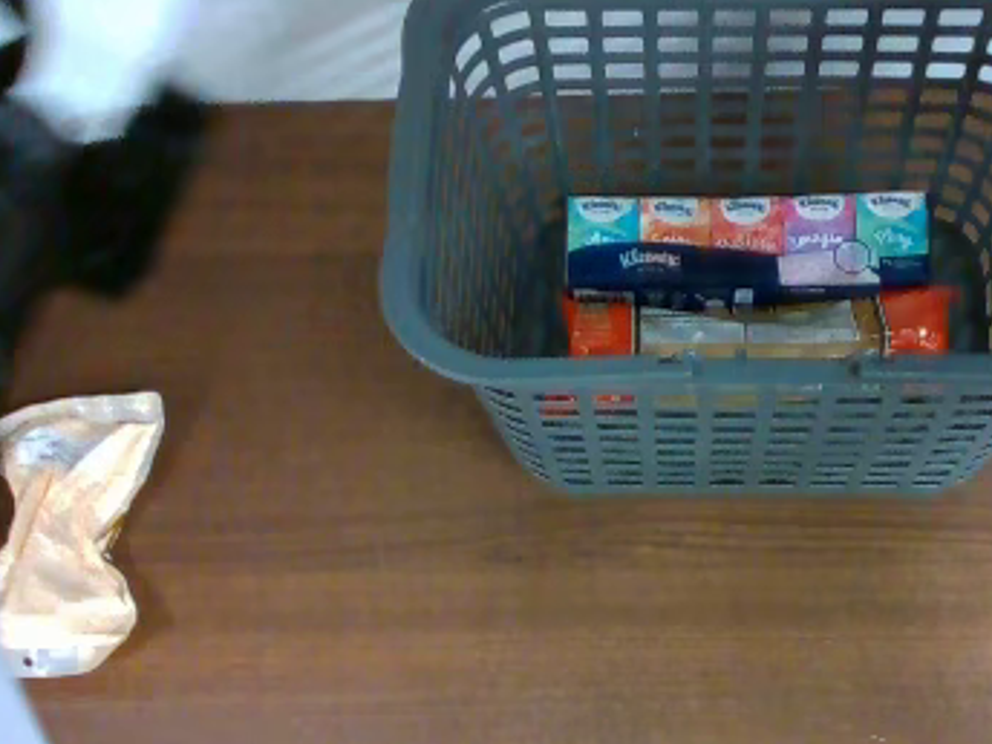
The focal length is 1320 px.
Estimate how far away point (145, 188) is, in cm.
43.1
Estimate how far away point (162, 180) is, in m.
0.43
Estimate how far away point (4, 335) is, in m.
0.34
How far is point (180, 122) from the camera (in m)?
0.45
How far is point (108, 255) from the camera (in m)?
0.44
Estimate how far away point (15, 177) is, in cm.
36.9
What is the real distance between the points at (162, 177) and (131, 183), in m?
0.01
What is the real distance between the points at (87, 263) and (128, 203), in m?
0.03
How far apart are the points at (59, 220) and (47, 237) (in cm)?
1.3
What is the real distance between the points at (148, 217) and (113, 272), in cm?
2.5
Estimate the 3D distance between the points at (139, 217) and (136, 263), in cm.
1.7
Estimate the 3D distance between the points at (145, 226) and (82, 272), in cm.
2.9
